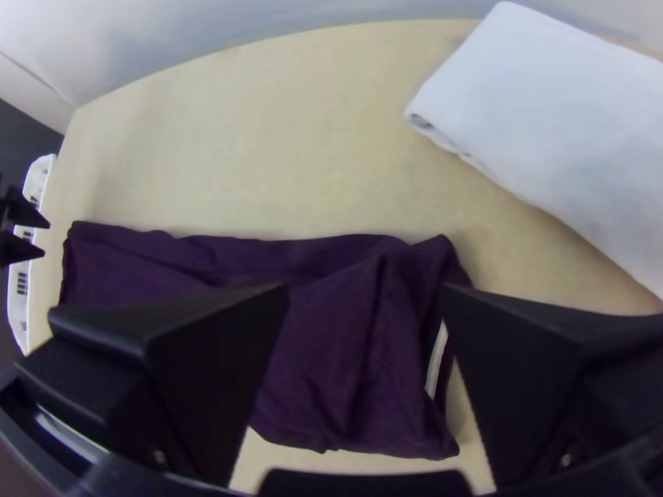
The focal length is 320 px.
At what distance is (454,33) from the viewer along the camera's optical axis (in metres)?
0.256

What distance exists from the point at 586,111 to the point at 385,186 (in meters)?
0.169

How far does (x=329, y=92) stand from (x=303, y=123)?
4.2cm

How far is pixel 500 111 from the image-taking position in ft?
0.569

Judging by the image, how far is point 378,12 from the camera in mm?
317

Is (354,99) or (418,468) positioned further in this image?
(354,99)

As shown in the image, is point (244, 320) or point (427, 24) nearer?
point (244, 320)

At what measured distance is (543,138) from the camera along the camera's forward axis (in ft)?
0.525

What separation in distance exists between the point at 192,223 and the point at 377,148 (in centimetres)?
21.0

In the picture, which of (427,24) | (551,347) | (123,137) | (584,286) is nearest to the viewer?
(551,347)

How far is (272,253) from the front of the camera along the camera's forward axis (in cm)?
25.7

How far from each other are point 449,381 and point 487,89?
0.709 ft

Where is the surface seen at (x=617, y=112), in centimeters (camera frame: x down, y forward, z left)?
(-8.2, 12.6, -18.2)

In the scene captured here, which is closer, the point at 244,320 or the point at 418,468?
the point at 244,320

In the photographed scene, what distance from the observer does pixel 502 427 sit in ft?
0.208

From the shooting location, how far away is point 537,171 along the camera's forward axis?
0.167 meters

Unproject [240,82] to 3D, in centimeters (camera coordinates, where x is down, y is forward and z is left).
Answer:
(-19.9, 34.0, 11.7)

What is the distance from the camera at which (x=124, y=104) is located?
447 mm

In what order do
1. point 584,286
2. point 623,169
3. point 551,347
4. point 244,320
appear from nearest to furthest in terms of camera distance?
point 551,347 → point 244,320 → point 623,169 → point 584,286

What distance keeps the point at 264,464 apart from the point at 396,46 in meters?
0.445

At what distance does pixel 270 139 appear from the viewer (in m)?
0.305

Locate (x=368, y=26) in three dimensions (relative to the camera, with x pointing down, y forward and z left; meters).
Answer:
(-0.251, 0.293, -0.036)

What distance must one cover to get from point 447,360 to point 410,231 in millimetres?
105
